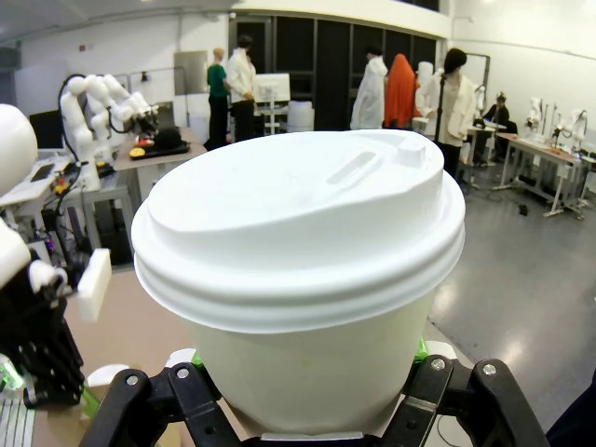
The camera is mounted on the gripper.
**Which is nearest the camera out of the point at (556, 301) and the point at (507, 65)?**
The point at (556, 301)

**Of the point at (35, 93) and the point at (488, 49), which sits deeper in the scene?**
The point at (488, 49)

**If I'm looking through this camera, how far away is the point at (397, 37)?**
6.66 m

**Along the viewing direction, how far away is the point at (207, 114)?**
6.13 m

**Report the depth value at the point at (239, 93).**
3.99 m

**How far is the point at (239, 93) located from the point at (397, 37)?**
4.82 m

